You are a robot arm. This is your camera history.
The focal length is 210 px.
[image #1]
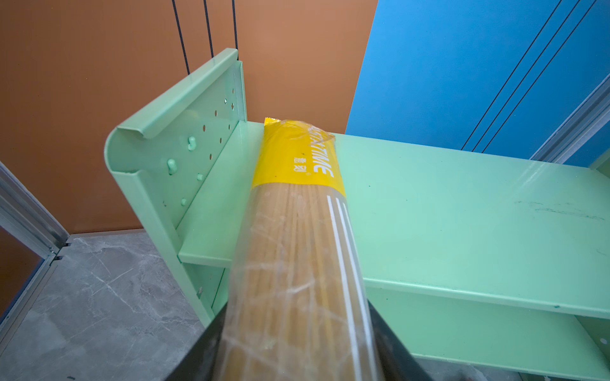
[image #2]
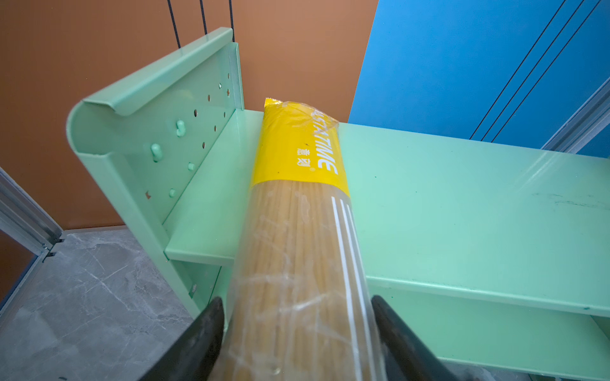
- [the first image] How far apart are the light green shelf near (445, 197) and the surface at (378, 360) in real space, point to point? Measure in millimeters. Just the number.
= 202
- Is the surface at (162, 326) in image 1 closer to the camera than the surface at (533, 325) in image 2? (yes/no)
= no
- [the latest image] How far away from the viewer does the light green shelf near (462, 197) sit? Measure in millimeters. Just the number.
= 198
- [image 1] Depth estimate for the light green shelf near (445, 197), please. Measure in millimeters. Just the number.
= 222
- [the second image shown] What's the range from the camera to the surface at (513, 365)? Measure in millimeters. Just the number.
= 242
